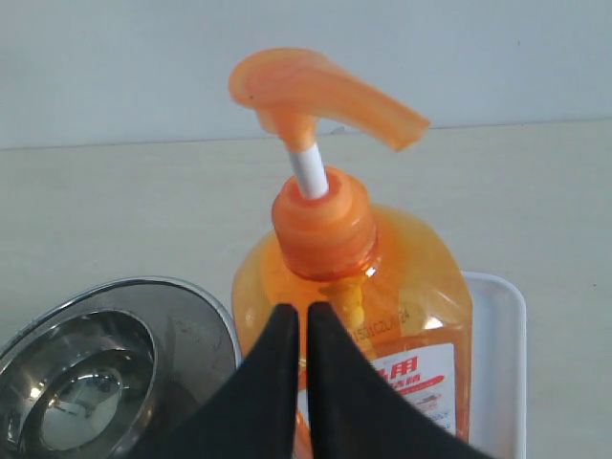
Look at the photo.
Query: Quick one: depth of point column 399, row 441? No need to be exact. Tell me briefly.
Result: Somewhere near 0.06 m.
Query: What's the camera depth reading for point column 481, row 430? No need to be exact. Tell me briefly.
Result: 0.33 m, roughly.
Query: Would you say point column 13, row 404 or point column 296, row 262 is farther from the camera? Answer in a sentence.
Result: The more distant is point column 13, row 404.
